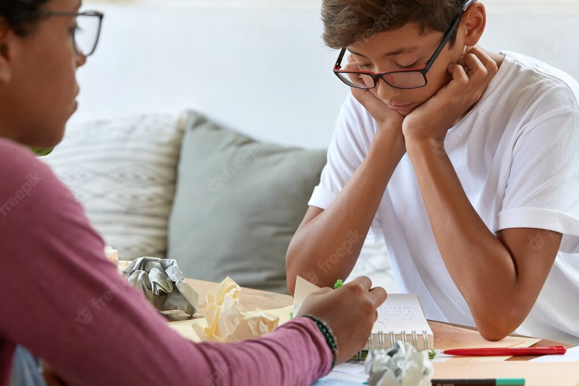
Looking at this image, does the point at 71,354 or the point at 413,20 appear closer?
the point at 71,354

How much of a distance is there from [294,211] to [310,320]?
1.52m

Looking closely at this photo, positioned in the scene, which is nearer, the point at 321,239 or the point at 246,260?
the point at 321,239

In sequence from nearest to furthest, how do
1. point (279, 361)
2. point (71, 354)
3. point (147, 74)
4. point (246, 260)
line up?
point (71, 354) < point (279, 361) < point (246, 260) < point (147, 74)

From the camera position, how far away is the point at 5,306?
733mm

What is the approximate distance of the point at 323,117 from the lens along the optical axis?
273 cm

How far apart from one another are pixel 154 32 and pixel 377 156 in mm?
1705

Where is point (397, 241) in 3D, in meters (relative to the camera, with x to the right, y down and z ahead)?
(0.24, 0.11, 1.73)

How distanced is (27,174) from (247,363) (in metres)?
0.33

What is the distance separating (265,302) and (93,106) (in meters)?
2.00

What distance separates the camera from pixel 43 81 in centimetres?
88

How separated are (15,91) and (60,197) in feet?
0.58

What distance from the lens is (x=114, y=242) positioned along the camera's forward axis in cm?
277

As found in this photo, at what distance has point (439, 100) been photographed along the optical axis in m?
1.50

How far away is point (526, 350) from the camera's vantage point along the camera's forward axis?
1220 millimetres

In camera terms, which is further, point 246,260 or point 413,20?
point 246,260

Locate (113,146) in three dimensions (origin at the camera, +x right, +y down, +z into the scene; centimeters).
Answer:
(-64, -17, 289)

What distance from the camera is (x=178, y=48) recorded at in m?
3.01

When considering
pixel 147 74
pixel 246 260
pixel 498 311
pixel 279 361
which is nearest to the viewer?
pixel 279 361

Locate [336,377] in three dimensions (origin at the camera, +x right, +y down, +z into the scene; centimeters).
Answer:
(7, 25, 111)

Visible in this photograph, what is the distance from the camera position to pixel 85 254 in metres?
0.76

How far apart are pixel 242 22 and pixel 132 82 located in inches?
22.3

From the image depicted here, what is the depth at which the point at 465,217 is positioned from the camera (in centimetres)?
141
